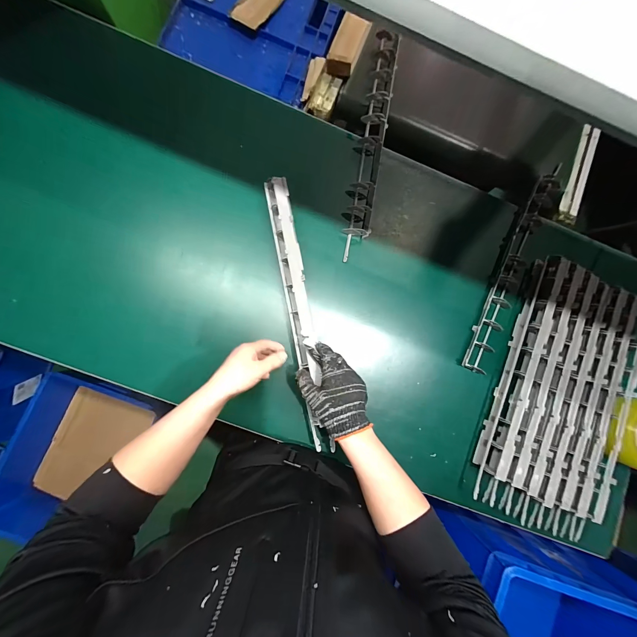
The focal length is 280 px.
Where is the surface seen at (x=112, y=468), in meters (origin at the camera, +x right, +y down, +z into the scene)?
(-0.237, 0.172, 0.317)

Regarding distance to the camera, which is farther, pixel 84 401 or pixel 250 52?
pixel 84 401

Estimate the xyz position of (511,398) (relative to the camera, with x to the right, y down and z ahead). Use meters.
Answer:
(0.361, 0.150, 0.515)

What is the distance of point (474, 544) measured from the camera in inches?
23.77

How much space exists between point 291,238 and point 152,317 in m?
0.285

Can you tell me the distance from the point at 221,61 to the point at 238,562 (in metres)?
0.851

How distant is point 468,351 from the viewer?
518mm

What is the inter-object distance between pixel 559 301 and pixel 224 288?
0.610 m

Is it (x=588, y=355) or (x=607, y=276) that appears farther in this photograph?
(x=607, y=276)

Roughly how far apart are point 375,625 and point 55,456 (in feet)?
4.656

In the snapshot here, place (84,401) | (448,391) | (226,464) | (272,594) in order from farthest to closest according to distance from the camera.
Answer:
1. (84,401)
2. (448,391)
3. (226,464)
4. (272,594)

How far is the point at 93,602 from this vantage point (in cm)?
18.9

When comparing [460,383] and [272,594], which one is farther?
[460,383]

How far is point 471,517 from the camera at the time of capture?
66.1 cm

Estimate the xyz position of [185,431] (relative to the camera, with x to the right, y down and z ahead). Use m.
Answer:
(-0.167, 0.142, 0.346)

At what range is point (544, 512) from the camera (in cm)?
48.6

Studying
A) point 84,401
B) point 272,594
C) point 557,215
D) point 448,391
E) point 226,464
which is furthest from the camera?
point 84,401

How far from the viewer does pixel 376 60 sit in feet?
1.825

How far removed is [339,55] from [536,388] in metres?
0.710

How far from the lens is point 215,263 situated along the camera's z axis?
0.501 metres

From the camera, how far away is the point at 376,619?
19.1 cm

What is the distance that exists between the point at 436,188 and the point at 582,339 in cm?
38.8

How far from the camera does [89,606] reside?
187mm
